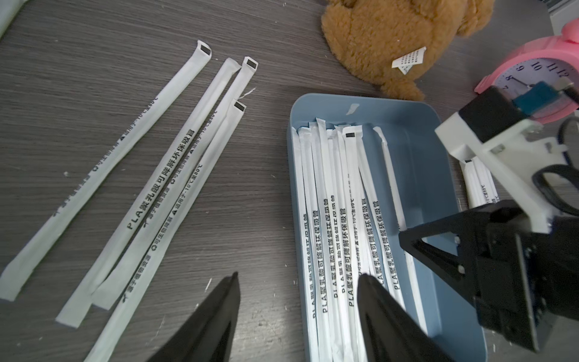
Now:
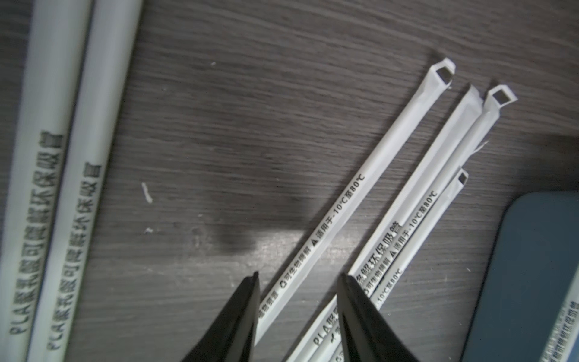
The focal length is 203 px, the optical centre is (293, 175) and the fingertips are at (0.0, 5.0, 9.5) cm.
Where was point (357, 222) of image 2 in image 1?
[164, 133]
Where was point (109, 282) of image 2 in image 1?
out of view
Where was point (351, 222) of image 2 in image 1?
[157, 132]
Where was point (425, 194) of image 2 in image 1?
[210, 113]
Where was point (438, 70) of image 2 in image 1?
[201, 48]
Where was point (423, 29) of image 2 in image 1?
[191, 33]
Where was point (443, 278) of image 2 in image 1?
[251, 182]
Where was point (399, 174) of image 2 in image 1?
[192, 103]
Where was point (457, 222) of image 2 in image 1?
[250, 138]
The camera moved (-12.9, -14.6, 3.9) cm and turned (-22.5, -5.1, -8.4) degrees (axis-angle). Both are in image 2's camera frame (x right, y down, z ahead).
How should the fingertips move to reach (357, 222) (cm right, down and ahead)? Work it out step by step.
Match in image 1: (164, 133)
Lens distortion: small
With the camera's turn undone = (164, 133) rotated by (22.5, 5.1, 8.4) degrees = (181, 21)
Parallax in y = 21 - 222 = -201 px
Pixels from centre = 21 - 175 = -154 px
Depth = (focal length * move down - pixels from centre * move ahead) / parallax = (203 * (-14.6) - (-154) * 3.9) / (-201) = (-2963.8 - (-600.6)) / (-201) = -2363.2 / (-201) = 11.8 cm
Right of the camera = (x - centre x) * depth / focal length = (357 - 293) * 11.8 / 203 = 3.7 cm
Down from the camera = (y - centre y) * depth / focal length = (222 - 175) * 11.8 / 203 = 2.7 cm
Offset = (right, down, depth) - fingertips = (3.7, 2.7, 11.8) - (0.0, 5.0, 9.5) = (3.7, -2.3, 2.3) cm
Between the fingers? no
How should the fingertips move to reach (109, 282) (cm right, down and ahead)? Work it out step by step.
Match in image 1: out of view, so can't triangulate
Depth by eye: about 9.9 cm
Right of the camera: about -9.0 cm
Down from the camera: about 4.9 cm
Offset = (right, down, depth) - fingertips = (-9.0, 4.9, 9.9) - (0.0, 5.0, 9.5) = (-9.0, -0.1, 0.4) cm
Between the fingers? no
